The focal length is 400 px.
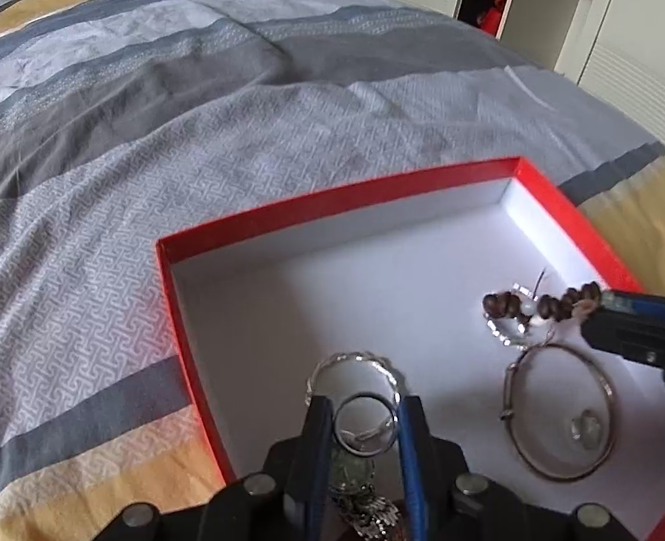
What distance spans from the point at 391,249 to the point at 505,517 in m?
0.160

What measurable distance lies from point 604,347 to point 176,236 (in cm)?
18.1

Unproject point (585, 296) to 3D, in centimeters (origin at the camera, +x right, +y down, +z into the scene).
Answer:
(10.2, 0.9, 14.0)

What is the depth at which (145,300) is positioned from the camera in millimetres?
175

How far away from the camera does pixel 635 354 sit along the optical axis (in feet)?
0.392

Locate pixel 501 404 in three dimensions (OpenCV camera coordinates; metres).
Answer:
(0.074, 0.058, 0.159)

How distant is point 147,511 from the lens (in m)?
0.061

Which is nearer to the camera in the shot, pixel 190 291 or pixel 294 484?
pixel 294 484

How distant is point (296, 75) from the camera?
33.1 cm

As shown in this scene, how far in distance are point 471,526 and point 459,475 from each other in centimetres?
1.3

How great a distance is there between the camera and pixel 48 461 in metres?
0.120

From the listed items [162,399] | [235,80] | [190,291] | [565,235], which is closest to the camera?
[162,399]

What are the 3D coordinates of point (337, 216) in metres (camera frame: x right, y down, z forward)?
(0.002, -0.025, 0.191)

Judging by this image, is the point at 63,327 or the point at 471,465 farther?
the point at 63,327

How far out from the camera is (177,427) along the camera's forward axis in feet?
0.457

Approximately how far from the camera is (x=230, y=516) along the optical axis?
62 mm

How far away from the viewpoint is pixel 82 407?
0.454ft

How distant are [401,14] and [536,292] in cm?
52.7

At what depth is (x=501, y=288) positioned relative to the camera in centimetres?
20.0

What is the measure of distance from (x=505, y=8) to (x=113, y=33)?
1.266 meters

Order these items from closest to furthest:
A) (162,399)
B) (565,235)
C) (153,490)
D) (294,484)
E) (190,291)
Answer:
(294,484) < (153,490) < (162,399) < (190,291) < (565,235)

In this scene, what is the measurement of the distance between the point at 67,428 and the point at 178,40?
1.453 ft

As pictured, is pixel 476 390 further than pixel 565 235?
No
